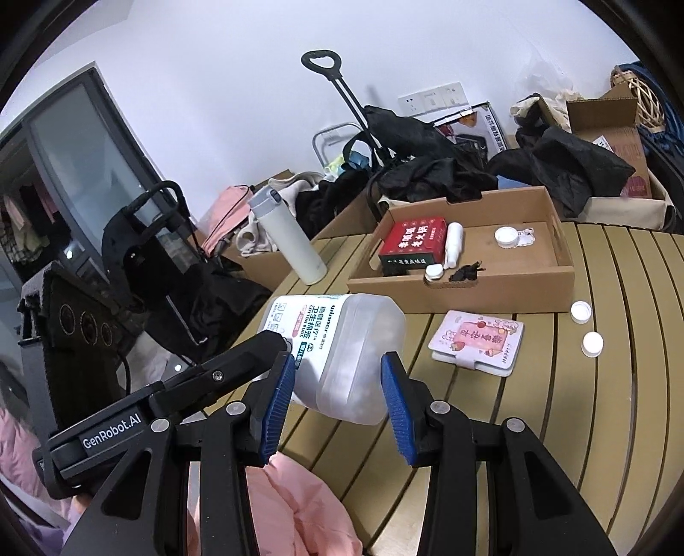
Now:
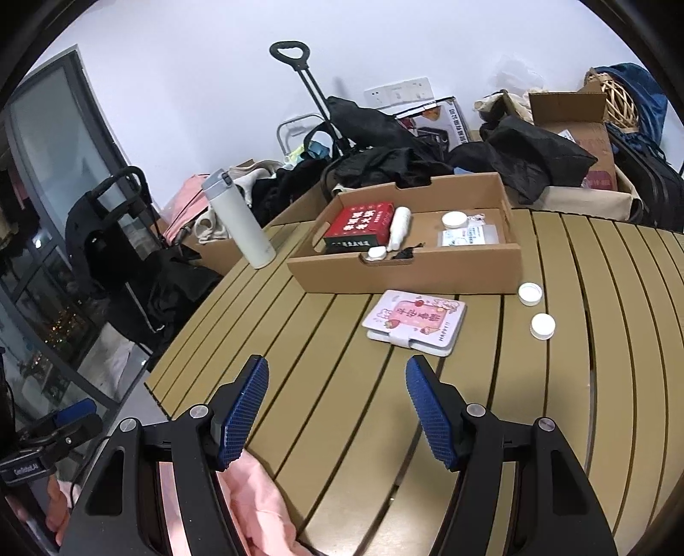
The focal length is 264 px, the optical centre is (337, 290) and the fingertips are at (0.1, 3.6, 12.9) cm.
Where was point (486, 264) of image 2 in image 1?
[543, 286]
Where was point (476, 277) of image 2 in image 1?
[534, 298]
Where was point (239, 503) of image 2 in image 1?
[304, 521]
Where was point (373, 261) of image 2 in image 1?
[435, 282]
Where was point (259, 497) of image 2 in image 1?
[328, 517]
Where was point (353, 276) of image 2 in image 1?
[415, 297]
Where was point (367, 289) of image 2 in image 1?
[428, 309]
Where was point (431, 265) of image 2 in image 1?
[493, 288]
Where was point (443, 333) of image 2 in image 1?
[506, 355]
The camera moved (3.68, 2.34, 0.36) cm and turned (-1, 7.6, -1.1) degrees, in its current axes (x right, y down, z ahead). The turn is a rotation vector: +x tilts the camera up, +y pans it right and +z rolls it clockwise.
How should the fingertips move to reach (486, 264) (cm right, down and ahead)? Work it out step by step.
Same point in image 1: (543, 286)
Lens distortion: too large to triangulate
Depth by eye ≈ 25.1 cm
Right of the camera ≈ 16.1 cm
Down from the camera ≈ -2.7 cm
Offset = (right, down, depth) - fingertips = (16.1, -2.7, 25.1) - (0.1, 3.6, 12.9) = (16.0, -6.3, 12.2) cm
Is that point where the fingertips would close? no
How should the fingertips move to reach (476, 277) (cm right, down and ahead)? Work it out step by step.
Same point in image 1: (534, 298)
Lens distortion: too large to triangulate
Depth by eye ≈ 26.9 cm
Right of the camera ≈ 15.8 cm
Down from the camera ≈ -1.5 cm
Offset = (right, down, depth) - fingertips = (15.8, -1.5, 26.9) - (0.1, 3.6, 12.9) = (15.7, -5.1, 14.0) cm
Is that point where the fingertips would close? no
